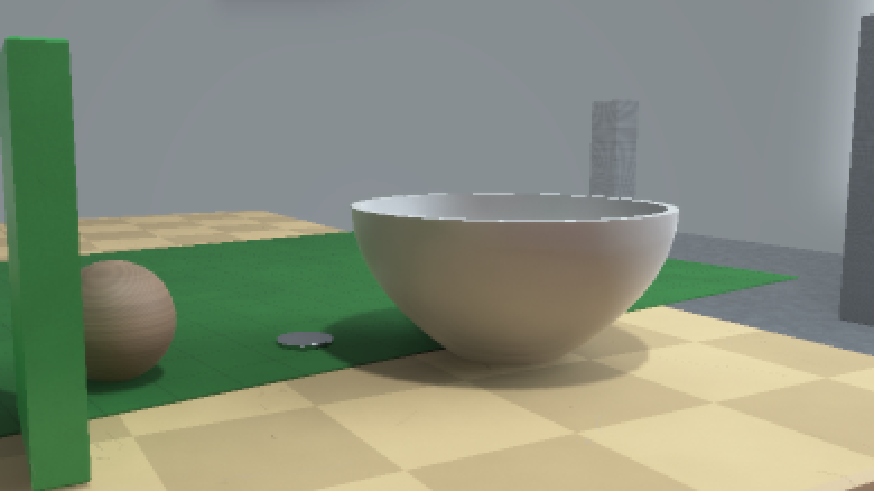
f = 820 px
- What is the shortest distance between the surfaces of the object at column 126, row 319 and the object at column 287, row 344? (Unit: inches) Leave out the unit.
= 2
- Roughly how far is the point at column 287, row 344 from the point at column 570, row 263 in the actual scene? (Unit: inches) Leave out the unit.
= 5
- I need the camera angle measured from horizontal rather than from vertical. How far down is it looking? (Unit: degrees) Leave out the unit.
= 8
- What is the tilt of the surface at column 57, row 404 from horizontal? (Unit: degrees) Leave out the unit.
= 90
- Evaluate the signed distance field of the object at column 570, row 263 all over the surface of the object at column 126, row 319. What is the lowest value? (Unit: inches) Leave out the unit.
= 3
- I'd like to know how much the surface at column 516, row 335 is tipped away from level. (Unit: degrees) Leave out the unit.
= 45
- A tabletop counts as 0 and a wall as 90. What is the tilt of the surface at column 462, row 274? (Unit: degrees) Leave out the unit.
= 67
